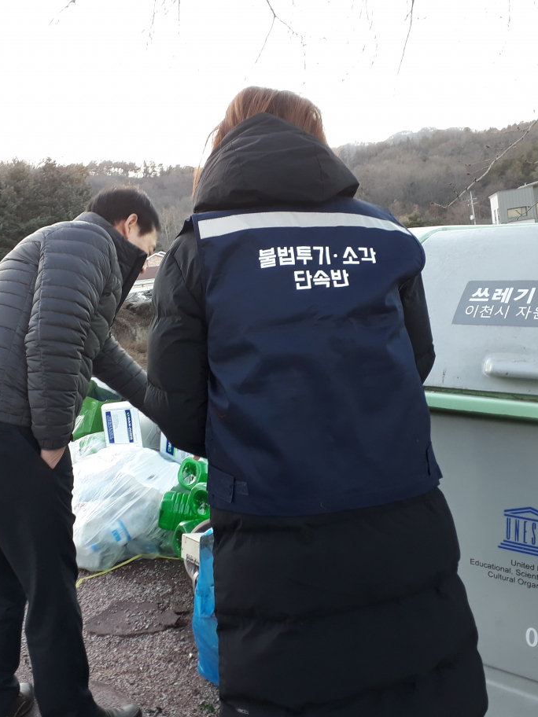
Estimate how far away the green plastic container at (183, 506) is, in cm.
359.5
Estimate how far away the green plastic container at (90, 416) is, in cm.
472.7
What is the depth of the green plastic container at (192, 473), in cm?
361.3
